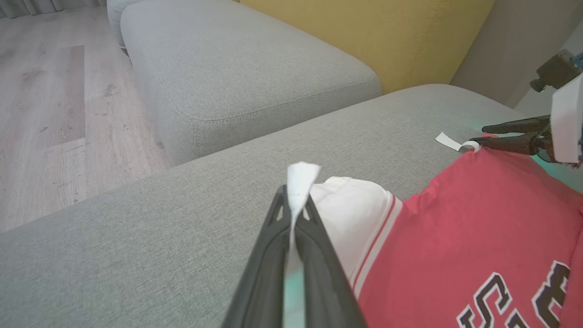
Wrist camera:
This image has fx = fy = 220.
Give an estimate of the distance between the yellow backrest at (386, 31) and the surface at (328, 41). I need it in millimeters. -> roughly 230 mm
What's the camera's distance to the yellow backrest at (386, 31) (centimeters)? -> roughly 60.1 cm
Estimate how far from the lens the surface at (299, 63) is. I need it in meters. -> roughly 0.541 m
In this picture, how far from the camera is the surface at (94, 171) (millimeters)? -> roughly 718 mm
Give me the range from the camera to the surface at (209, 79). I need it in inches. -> roughly 17.9 in
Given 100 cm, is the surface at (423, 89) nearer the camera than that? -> yep
